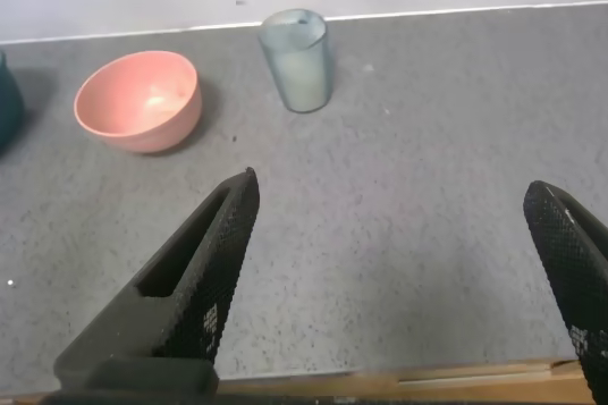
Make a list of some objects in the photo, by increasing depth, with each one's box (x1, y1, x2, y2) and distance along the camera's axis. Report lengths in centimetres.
- translucent blue cup: [259, 9, 332, 113]; 46.2 cm
- pink bowl: [74, 51, 202, 153]; 50.6 cm

